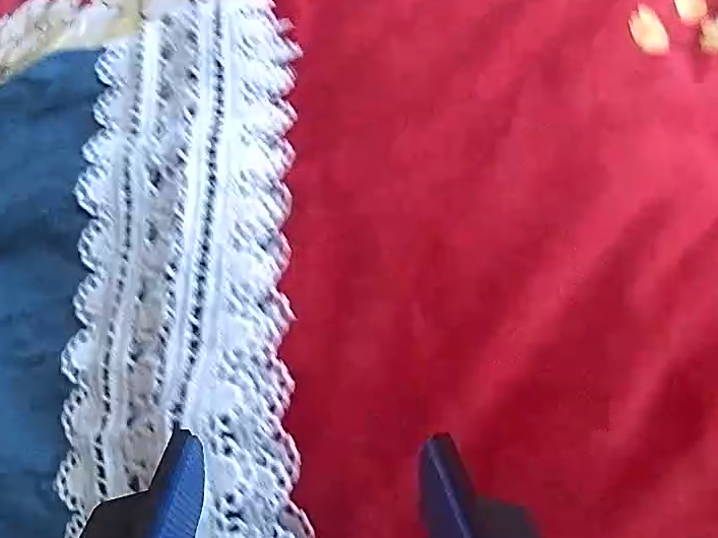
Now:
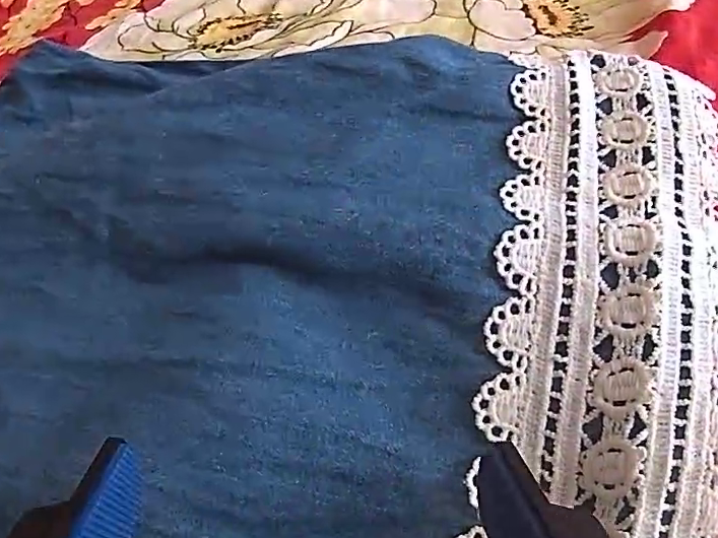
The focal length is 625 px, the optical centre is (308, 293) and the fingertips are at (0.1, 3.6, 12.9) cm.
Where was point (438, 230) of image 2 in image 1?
[44, 193]
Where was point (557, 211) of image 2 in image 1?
[122, 147]
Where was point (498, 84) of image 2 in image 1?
[88, 71]
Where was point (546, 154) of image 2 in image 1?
[120, 108]
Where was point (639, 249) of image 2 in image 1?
[172, 151]
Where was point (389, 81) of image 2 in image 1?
[20, 101]
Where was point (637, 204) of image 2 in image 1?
[178, 118]
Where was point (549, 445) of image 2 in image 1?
[115, 313]
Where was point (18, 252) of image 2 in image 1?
out of view
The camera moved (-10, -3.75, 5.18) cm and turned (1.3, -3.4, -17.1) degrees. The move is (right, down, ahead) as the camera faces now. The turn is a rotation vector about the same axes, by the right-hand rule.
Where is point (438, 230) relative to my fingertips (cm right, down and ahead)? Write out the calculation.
Match in image 1: (44, 193)
Lens distortion: noticeable, but triangulation still works here
With the camera's turn undone = (44, 193) rotated by (-1.3, 3.4, 17.1) degrees = (125, 143)
Parallax in x = 125 - 438 = -313 px
Pixels from centre = 125 - 308 = -183 px
Depth = (focal length * move right - pixels from centre * move ahead) / parallax = (625 * (-10) - (-183) * 5.18) / (-313) = (-6250 - (-947.94)) / (-313) = -5302.06 / (-313) = 16.9 cm
Right of the camera = (x - centre x) * depth / focal length = (438 - 308) * 16.9 / 625 = 3.5 cm
Down from the camera = (y - centre y) * depth / focal length = (230 - 293) * 16.9 / 625 = -1.7 cm
From the fingertips = (right, down, depth) - fingertips = (3.5, -1.7, 16.9) - (0.1, 3.6, 12.9) = (3.4, -5.3, 4.0) cm
Between the fingers? no
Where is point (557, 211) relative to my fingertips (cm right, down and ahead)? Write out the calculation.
Match in image 1: (122, 147)
Lens distortion: noticeable, but triangulation still works here
With the camera's turn undone = (122, 147) rotated by (-1.3, 3.4, 17.1) degrees = (210, 122)
Parallax in x = 210 - 557 = -347 px
Pixels from centre = 210 - 308 = -98 px
Depth = (focal length * move right - pixels from centre * move ahead) / parallax = (625 * (-10) - (-98) * 5.18) / (-347) = (-6250 - (-507.64)) / (-347) = -5742.36 / (-347) = 16.5 cm
Right of the camera ~ 7.0 cm
Down from the camera ~ -2.3 cm
From the fingertips = (right, down, depth) - fingertips = (7.0, -2.3, 16.5) - (0.1, 3.6, 12.9) = (6.9, -5.9, 3.6) cm
Between the fingers? no
